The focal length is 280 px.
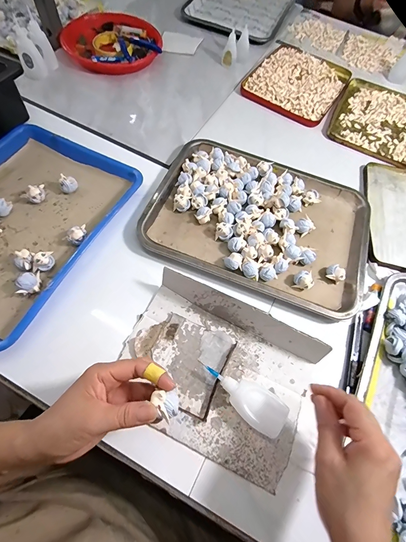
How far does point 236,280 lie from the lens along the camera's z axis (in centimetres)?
39.5

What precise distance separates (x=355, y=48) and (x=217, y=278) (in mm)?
765

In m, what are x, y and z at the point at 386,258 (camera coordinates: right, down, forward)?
(0.293, -0.020, 0.447)

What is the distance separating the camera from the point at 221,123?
578 millimetres

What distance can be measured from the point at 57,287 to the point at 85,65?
0.539m

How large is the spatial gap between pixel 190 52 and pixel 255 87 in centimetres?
20.1

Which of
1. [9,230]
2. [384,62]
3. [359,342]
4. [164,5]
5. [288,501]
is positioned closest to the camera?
[288,501]

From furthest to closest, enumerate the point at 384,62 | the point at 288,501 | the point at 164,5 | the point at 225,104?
1. the point at 164,5
2. the point at 384,62
3. the point at 225,104
4. the point at 288,501

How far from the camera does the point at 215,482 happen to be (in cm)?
30.6

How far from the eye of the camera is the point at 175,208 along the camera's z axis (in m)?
0.457

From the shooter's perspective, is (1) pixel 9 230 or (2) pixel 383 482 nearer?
(2) pixel 383 482

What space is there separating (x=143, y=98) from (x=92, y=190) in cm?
26.0

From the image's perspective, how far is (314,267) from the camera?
0.435 metres

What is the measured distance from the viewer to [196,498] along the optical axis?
300 mm

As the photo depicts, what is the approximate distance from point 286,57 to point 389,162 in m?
0.354

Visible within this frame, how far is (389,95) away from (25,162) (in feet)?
2.563

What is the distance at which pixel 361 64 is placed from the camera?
2.296ft

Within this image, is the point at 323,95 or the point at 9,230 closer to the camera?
the point at 9,230

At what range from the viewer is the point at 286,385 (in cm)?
35.7

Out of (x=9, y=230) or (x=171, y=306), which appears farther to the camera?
(x=9, y=230)

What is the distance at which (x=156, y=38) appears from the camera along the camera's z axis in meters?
0.642

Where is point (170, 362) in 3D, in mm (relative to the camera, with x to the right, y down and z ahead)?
(-41, 115, 353)

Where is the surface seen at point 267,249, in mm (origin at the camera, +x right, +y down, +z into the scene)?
(95, -32, 411)
